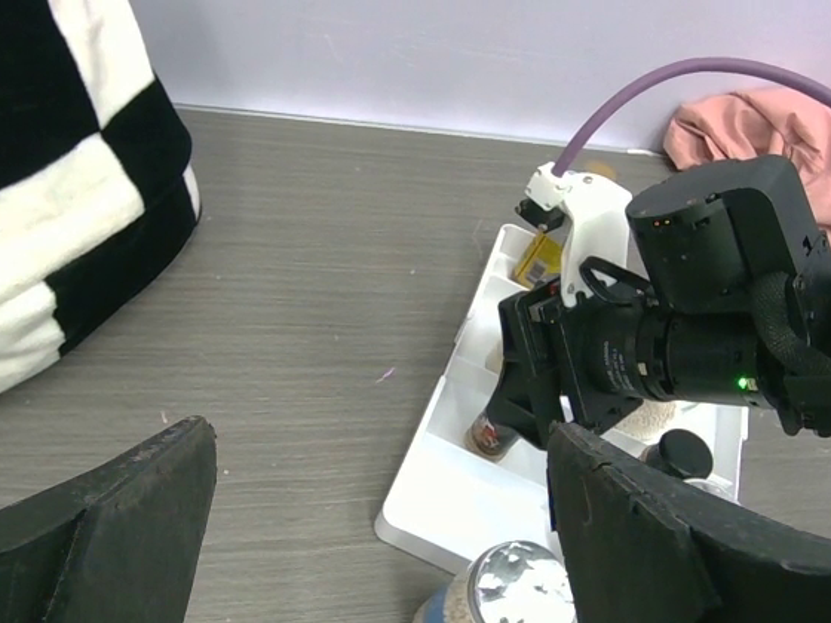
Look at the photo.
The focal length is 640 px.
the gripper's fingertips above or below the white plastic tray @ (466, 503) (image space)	above
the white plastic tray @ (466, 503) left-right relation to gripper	right
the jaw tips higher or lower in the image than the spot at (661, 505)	higher
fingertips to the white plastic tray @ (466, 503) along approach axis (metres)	0.158
